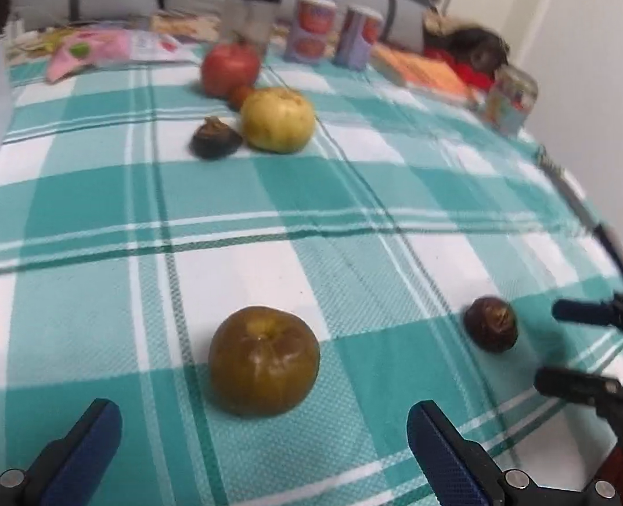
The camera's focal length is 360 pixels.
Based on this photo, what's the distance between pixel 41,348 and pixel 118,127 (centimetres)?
About 23.0 centimetres.
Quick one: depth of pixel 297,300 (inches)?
About 8.1 inches.
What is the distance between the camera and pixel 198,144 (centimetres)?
About 27.3 centimetres.
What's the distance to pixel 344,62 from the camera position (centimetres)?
About 57.4 centimetres.
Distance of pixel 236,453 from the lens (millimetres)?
About 138 millimetres.
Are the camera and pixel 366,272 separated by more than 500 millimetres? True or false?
False.
